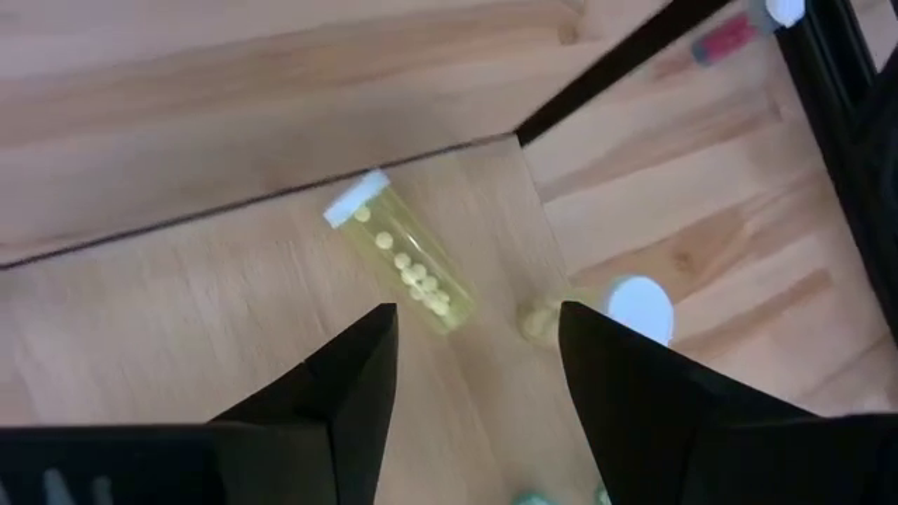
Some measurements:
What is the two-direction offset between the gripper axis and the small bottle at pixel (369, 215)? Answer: 4.0 cm to the left, 0.5 cm up.
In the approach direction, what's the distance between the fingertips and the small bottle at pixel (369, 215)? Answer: 7.5 cm.
